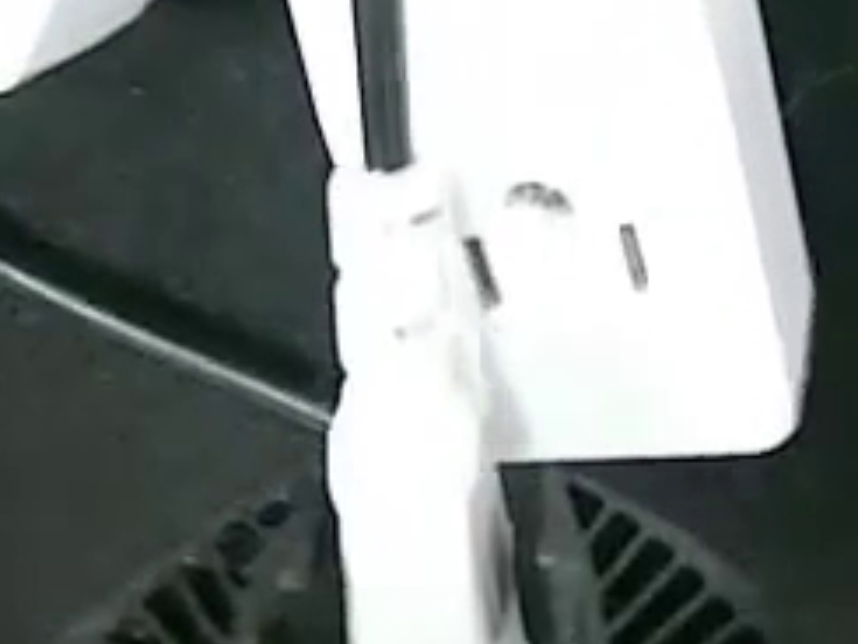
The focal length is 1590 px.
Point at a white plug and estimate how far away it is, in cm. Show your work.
Location: (593, 89)
Edges: (413, 121), (764, 53)
Apparent size = sqrt((764 - 413)^2 + (121 - 53)^2) = 358 px
Real size: about 2.7 cm
Depth = focal length * real size / apparent size = 1590 * 2.7 / 358 = 12.0 cm
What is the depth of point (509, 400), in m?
0.127
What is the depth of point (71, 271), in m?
0.161
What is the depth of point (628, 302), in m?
0.121
